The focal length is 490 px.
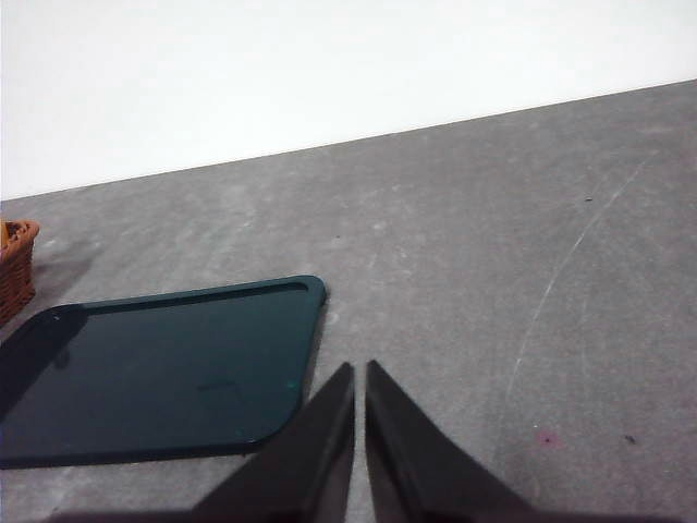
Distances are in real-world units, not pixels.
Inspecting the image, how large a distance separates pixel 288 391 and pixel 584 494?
164 millimetres

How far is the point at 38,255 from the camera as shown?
0.572 meters

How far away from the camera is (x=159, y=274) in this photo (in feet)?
1.549

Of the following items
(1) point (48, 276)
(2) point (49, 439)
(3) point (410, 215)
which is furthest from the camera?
(1) point (48, 276)

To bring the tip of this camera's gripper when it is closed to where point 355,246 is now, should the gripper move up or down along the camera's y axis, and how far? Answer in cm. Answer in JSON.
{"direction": "up", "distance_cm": 4.2}

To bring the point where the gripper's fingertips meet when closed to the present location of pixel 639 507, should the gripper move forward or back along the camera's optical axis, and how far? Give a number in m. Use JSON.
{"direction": "forward", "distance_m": 0.082}

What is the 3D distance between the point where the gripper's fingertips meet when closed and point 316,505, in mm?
50

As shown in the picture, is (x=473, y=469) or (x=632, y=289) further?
(x=632, y=289)

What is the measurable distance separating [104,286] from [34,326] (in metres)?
0.067

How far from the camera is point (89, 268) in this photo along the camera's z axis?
0.515 meters

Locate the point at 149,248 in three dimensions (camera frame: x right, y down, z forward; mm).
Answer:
(-221, -12, 526)

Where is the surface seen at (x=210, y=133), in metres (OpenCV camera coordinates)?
(-0.212, -0.183, 0.711)

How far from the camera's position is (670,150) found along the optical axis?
479 millimetres

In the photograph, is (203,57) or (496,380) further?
(203,57)

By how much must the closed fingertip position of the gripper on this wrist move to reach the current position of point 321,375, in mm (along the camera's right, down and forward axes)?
(-23, 44, 188)

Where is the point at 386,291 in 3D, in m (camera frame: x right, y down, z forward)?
(0.022, 0.024, 0.375)

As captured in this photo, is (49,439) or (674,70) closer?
(49,439)

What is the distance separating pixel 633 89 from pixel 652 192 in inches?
11.80

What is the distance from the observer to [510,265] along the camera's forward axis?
0.371 metres

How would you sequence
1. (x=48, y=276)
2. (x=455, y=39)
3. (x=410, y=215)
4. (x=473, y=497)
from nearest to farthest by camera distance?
1. (x=473, y=497)
2. (x=410, y=215)
3. (x=48, y=276)
4. (x=455, y=39)

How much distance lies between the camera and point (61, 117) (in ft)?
2.341

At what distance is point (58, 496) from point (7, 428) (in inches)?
3.34

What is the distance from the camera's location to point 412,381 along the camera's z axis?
290mm

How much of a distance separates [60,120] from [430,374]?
2.270 ft

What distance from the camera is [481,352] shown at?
0.984ft

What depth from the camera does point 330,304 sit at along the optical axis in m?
0.374

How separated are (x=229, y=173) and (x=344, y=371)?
0.616 metres
